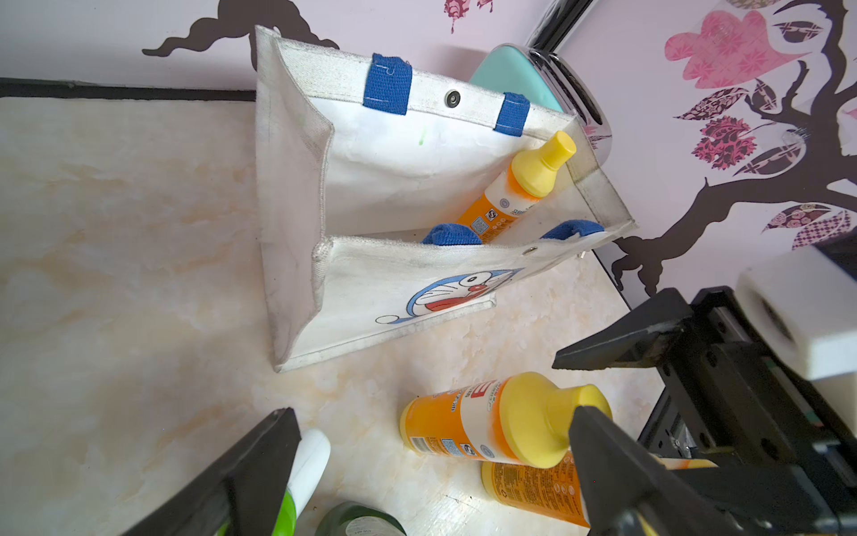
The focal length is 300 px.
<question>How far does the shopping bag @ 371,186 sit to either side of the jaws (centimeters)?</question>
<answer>6.4 left</answer>
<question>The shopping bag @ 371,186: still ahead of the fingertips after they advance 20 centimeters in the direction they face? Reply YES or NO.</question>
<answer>YES</answer>
